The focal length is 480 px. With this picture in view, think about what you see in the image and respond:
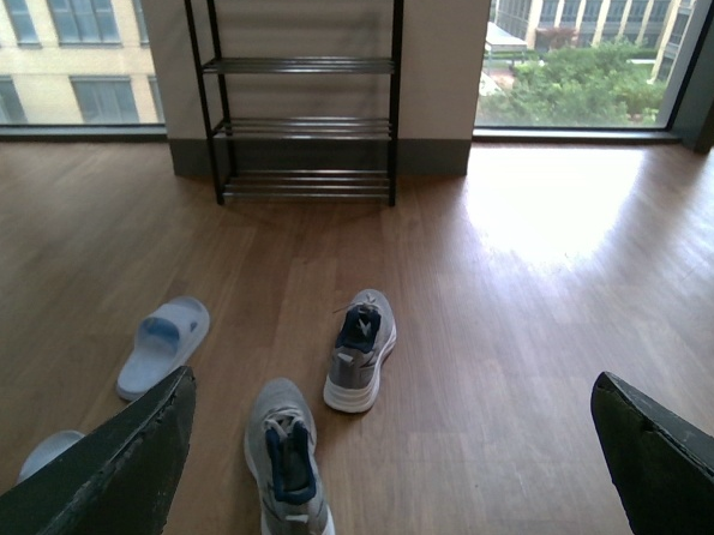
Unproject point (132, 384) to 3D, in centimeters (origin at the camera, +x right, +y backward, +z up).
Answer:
(-34.7, -73.1, -18.1)

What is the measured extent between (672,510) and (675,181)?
1.724 metres

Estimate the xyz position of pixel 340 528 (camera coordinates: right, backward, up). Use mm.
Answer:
(-20, -574, -319)

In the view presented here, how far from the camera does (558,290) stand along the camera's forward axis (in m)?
0.983

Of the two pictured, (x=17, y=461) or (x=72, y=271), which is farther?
(x=72, y=271)

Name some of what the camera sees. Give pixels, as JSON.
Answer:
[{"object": "sneakers", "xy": [289, 464]}]

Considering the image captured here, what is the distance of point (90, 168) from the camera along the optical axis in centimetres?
153.7

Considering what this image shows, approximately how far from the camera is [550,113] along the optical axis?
1.867 metres

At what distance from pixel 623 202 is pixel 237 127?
114.8 cm

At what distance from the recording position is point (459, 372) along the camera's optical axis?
2.579 feet

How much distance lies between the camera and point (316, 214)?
1279 millimetres

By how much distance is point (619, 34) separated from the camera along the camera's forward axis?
1.712 metres

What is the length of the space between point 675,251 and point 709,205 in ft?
1.155

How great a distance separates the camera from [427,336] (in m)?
0.863

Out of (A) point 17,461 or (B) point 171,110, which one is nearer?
(A) point 17,461

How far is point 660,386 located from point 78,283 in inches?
43.57

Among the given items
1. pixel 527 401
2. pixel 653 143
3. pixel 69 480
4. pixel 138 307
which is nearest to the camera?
pixel 69 480

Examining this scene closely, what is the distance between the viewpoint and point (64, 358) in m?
0.803
